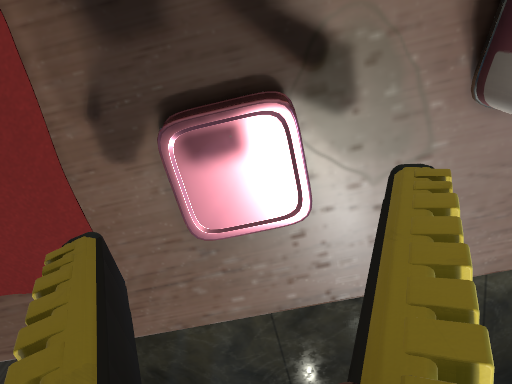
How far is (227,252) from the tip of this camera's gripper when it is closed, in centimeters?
10.7

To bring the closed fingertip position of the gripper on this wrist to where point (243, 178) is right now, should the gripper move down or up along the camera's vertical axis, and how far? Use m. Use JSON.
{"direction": "up", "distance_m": 0.023}

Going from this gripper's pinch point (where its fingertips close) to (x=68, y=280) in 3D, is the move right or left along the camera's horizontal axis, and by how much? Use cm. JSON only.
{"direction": "left", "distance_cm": 5.3}

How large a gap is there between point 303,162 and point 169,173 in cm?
7.3

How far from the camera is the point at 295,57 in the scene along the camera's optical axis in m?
0.190

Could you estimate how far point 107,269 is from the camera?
0.120m

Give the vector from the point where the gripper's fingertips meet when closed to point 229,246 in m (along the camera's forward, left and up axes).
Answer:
(0.101, 0.015, -0.021)

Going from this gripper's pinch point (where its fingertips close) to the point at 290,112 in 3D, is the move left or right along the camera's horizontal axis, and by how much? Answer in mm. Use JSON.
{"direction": "right", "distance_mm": 21}

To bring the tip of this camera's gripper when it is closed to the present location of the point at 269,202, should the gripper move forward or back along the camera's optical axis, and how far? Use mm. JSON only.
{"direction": "forward", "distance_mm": 68}

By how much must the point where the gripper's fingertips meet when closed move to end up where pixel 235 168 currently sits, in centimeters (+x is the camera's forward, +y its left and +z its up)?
(5.8, 0.8, 2.8)

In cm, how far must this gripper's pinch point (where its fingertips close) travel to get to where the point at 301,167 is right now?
7.0

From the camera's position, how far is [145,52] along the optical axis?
0.188 m

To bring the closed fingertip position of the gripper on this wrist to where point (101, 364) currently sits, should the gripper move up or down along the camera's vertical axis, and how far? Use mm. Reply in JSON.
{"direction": "down", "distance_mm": 22}

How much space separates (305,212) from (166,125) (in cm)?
9.1

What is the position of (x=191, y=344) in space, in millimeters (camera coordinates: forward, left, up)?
(1455, 259, -613)

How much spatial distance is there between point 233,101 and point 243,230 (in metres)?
0.074

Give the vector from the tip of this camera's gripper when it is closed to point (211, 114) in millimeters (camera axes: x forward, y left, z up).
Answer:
(45, 20, 55)

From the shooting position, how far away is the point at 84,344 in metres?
0.083

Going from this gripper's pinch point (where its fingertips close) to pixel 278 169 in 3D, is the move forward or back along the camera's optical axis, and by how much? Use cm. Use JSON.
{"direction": "forward", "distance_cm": 5.9}

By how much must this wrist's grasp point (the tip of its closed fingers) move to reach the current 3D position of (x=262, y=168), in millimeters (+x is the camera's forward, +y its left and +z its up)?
(59, -7, 28)
